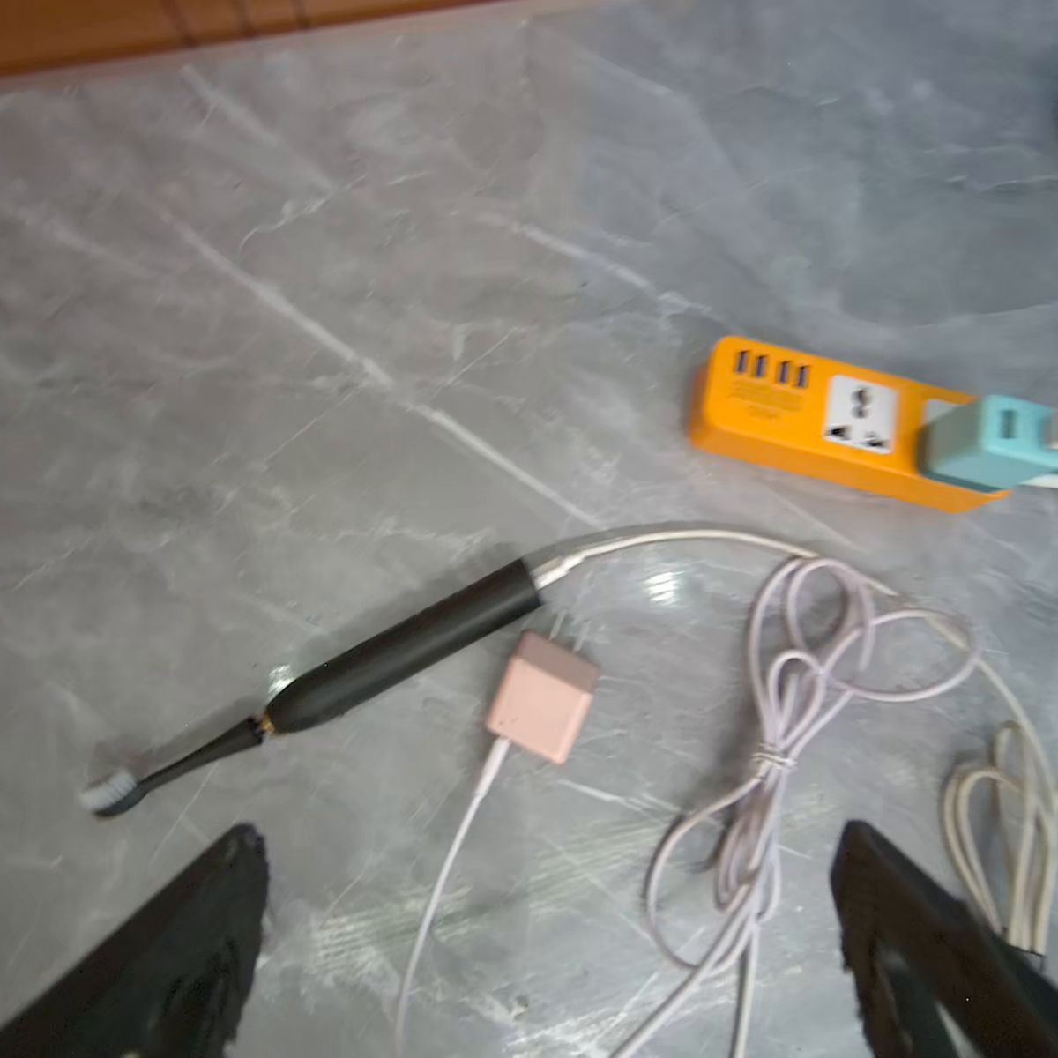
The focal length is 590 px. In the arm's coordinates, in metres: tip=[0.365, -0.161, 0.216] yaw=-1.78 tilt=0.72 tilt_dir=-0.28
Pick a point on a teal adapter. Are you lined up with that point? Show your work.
Teal adapter: at (979, 443)
Going straight down, the gripper lands at: (529, 742)
Error right in the picture ≈ 0.191 m
Error up in the picture ≈ 0.117 m
Picture right, in the arm's axes = (cos(yaw), sin(yaw)) = (cos(-1.78), sin(-1.78)) = (-0.208, -0.978)
Picture up, in the arm's axes = (-sin(yaw), cos(yaw)) = (0.978, -0.208)
Move = error right × picture right + error up × picture up = 0.191 × (-0.208, -0.978) + 0.117 × (0.978, -0.208) = (0.075, -0.211) m
Target = tip + move = (0.365, -0.161) + (0.075, -0.211) = (0.440, -0.372) m
Distance to move = √(0.075² + (-0.211)²) = 0.224 m
Lined up (within 0.02 m)? 0.224 ≥ 0.02, so no
